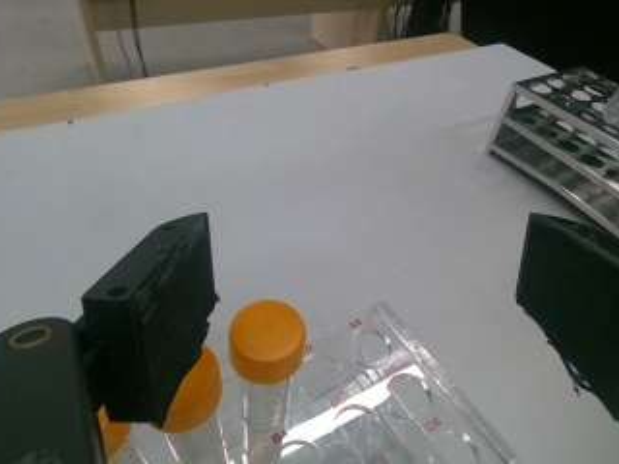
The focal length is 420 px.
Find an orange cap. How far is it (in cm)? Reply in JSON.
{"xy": [267, 329], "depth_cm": 11.4}
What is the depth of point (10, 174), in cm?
32.5
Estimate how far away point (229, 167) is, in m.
0.36
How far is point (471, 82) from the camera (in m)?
0.53
